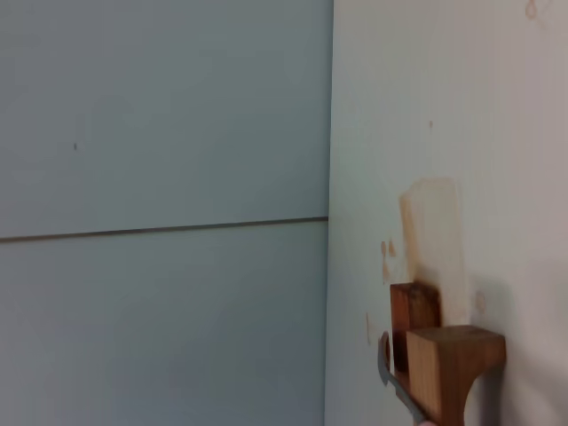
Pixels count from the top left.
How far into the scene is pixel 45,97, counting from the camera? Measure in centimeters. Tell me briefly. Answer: Roughly 44.5 centimeters from the viewpoint.
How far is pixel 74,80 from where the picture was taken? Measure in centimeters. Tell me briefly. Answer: 44.4 centimeters from the camera.
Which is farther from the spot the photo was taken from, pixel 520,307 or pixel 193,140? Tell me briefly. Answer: My answer is pixel 193,140.
